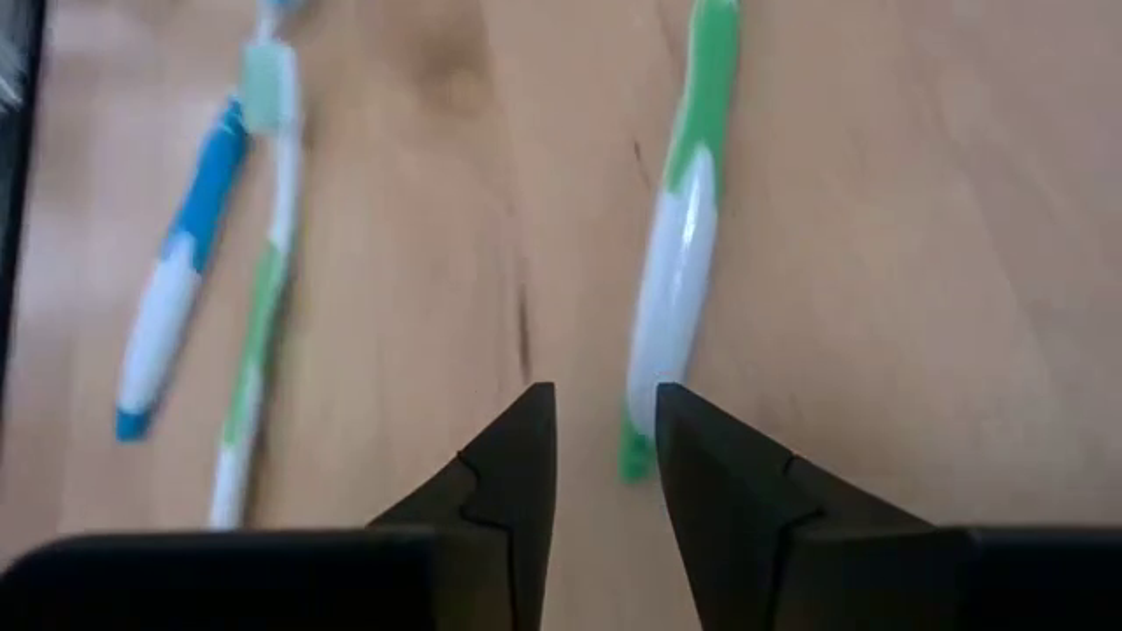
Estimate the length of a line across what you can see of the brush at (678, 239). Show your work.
Physical size ≈ 1.4 cm
Endpoints: (651, 235), (713, 245)
Size in the image = √((713 - 651)² + (245 - 235)²) = 63 px
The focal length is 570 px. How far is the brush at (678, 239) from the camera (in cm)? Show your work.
Depth = focal length × physical size / size in the image = 570 × 1.4 / 63 = 12.7 cm
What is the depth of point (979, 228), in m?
0.106
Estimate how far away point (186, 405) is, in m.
0.184
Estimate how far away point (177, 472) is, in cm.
17.9
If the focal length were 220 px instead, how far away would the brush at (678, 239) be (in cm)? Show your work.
Depth = focal length × physical size / size in the image = 220 × 1.4 / 63 = 4.9 cm
